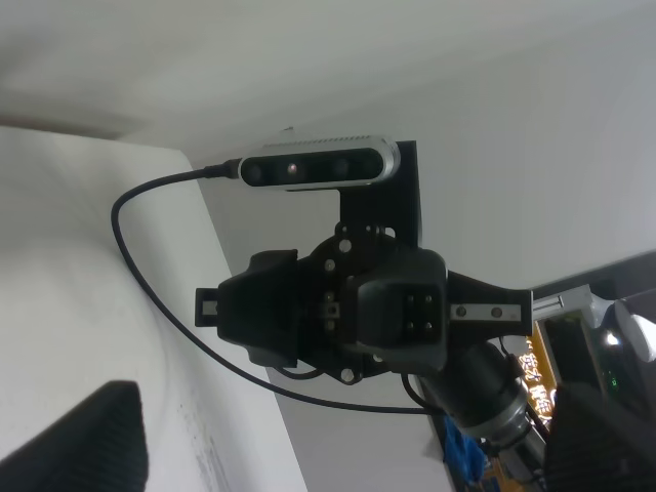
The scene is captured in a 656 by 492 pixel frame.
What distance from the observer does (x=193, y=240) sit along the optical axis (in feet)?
2.300

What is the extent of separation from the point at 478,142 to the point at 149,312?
1.828 ft

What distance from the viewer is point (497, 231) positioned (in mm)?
920

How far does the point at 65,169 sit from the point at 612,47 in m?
0.732

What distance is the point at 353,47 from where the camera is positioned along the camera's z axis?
1.843 ft

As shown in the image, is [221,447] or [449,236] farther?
[449,236]

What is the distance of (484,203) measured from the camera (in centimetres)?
91.2

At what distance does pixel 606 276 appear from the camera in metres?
0.910

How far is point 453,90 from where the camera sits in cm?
86.8

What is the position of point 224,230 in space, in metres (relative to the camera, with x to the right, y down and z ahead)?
(-0.158, -0.029, 0.907)

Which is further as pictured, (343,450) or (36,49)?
(343,450)

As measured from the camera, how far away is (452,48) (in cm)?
68.5

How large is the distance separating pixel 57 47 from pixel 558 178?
718mm

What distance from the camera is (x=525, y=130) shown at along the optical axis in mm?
887

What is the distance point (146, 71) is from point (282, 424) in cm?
51.7

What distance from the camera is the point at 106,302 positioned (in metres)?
0.452

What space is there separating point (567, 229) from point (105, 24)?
2.411 feet

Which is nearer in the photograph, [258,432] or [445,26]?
[445,26]

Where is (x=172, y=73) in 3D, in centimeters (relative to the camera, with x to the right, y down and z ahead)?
(-12.2, -13.5, 47.6)

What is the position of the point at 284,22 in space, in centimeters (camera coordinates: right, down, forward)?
(-3.5, -16.3, 44.8)

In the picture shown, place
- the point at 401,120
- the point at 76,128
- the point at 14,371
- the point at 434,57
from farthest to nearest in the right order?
the point at 401,120 → the point at 434,57 → the point at 76,128 → the point at 14,371

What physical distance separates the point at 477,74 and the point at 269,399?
520 mm

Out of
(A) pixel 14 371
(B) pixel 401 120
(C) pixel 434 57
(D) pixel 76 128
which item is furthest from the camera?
(B) pixel 401 120
